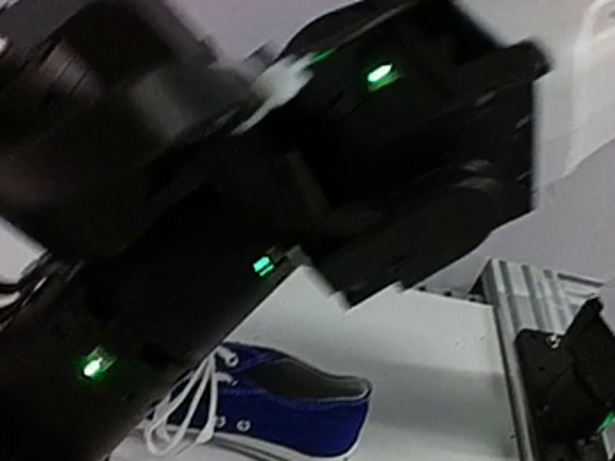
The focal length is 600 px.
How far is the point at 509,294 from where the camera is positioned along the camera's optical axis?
612 millimetres

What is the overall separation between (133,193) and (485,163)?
9.4 centimetres

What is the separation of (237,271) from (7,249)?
0.43 meters

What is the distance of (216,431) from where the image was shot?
41.3 cm

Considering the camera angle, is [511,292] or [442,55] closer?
[442,55]

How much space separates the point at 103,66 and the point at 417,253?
95 millimetres

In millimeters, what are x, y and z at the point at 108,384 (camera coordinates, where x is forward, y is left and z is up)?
(171, 61, -45)

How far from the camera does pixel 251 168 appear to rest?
152 mm

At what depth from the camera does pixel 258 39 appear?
49.0cm

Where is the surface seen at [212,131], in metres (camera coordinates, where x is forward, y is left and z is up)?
(0.145, 0.023, 0.024)

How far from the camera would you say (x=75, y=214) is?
0.14 m

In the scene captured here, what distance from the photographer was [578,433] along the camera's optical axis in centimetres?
46.3

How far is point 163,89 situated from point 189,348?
80mm

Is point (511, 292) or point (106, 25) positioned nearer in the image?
point (106, 25)

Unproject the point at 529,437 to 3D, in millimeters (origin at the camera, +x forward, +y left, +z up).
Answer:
(481, -192, -182)

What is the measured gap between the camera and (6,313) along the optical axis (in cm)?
18.2

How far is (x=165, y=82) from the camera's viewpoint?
12.9 centimetres

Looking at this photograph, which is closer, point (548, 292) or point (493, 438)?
point (493, 438)

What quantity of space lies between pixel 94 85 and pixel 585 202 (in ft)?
1.86

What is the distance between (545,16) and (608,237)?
51.7cm

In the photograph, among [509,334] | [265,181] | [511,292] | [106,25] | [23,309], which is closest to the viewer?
[106,25]

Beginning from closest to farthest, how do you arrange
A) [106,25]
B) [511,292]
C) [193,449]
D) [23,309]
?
[106,25] < [23,309] < [193,449] < [511,292]

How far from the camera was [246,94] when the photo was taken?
0.15 metres
